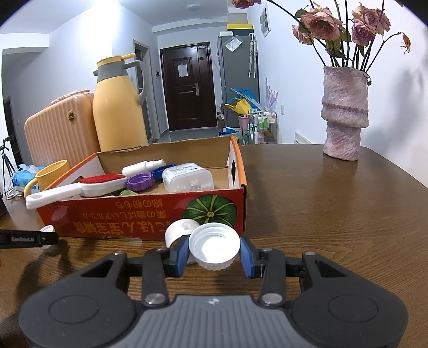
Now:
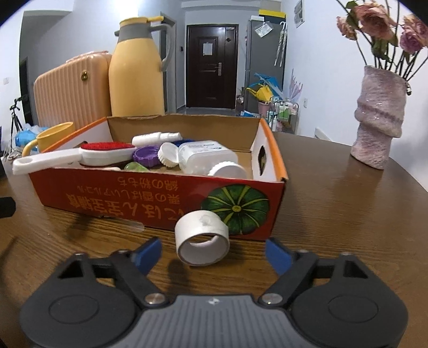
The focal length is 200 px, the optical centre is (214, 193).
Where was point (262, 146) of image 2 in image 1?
[233, 161]
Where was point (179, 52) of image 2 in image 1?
[156, 77]
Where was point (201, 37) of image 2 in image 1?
[175, 59]
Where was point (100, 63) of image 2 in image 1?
[84, 102]
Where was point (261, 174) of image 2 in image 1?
[233, 184]
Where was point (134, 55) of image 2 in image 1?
[114, 92]
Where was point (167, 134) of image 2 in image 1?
[152, 162]
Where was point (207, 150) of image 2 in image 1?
[185, 171]
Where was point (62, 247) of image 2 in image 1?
[74, 266]
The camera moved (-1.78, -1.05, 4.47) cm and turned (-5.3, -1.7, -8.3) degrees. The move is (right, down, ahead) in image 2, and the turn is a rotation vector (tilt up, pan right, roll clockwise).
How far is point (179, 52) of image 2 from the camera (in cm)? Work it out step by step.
Match in image 1: (156, 77)
Lens distortion: too large to triangulate
Depth: about 342.9 cm
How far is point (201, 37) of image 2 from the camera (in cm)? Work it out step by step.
Match in image 1: (175, 59)
Lens distortion: too large to triangulate
Depth: about 338.6 cm
